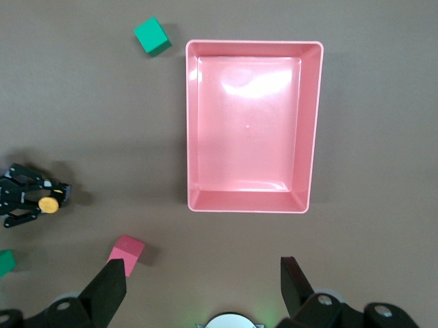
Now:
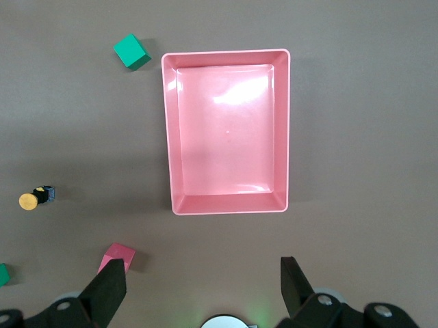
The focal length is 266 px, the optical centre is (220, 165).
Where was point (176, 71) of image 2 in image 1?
[197, 59]
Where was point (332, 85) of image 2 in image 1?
[361, 82]
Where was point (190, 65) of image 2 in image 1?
[214, 54]
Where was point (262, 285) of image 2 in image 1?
[272, 285]
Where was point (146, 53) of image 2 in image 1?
[167, 39]
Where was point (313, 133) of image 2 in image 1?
[336, 132]
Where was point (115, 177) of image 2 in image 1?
[128, 167]
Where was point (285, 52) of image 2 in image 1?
[318, 45]
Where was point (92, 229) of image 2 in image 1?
[101, 219]
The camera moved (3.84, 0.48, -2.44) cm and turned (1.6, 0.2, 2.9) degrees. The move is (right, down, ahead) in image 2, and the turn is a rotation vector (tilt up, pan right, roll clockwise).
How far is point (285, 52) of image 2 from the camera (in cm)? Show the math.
Match in image 1: (318, 45)
Lens distortion: small
With the camera's turn undone = (318, 45) rotated by (-1.6, -0.2, -2.9) degrees = (310, 49)
Shift in x = 310 - 285 = 25 px
Pixels from centre = 310 - 220 = 90 px
Depth = (focal length · move right - pixels from centre · move ahead) / shift = (266 · 3.84 - 90 · (-2.44)) / 25 = (1021.44 - (-219.6)) / 25 = 1241.04 / 25 = 49.6 cm
